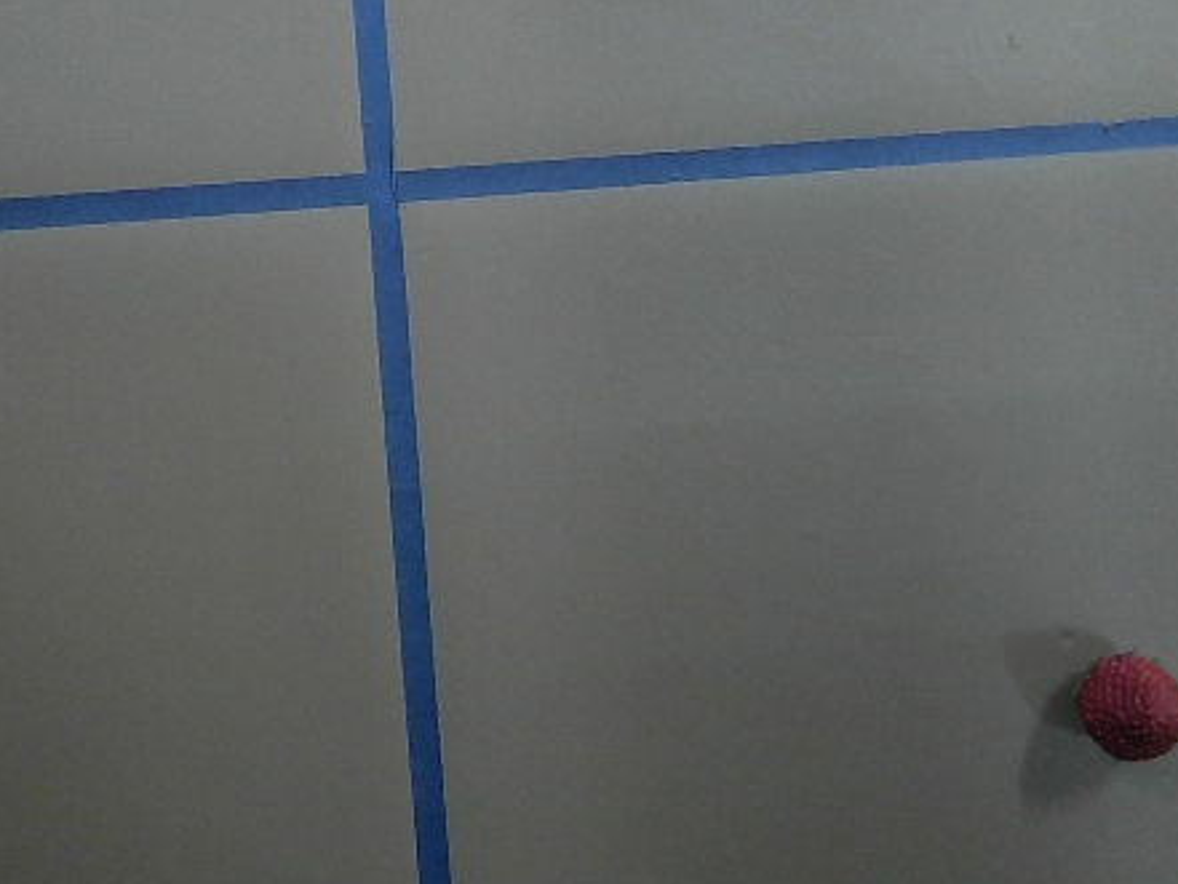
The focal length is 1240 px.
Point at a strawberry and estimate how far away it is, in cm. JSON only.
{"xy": [1133, 709], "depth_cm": 36.8}
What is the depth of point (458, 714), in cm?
38.2
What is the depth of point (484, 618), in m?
0.38
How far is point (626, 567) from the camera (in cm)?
38.6
